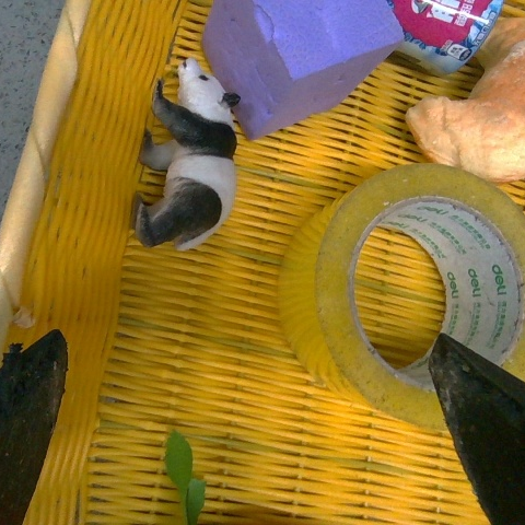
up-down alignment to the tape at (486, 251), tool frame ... 2.5 centimeters down
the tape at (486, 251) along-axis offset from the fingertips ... 9.6 centimeters
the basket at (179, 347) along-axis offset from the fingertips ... 8.0 centimeters
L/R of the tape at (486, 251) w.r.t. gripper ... right
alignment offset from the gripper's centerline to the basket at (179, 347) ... 2.2 centimeters to the left and 6.7 centimeters down
